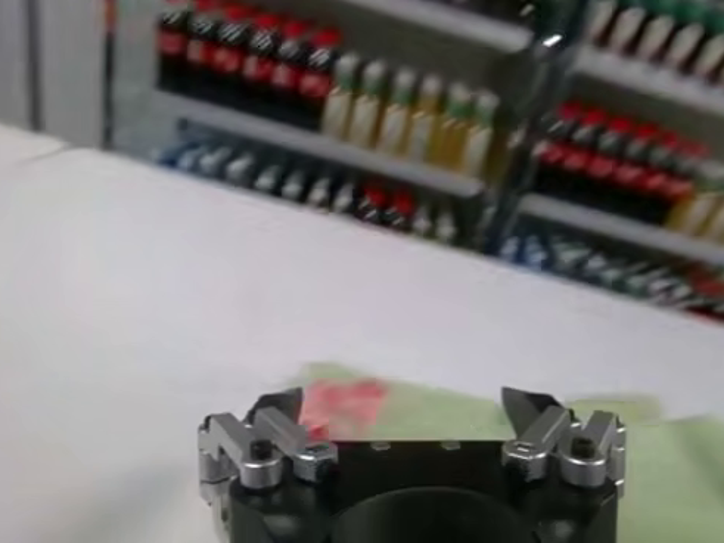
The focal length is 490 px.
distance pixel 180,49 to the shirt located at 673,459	128.3 cm
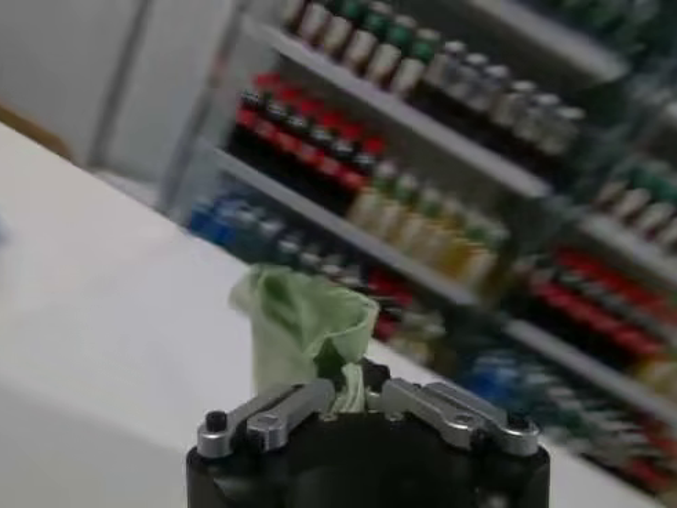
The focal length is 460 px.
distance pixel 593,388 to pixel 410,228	91.6 cm
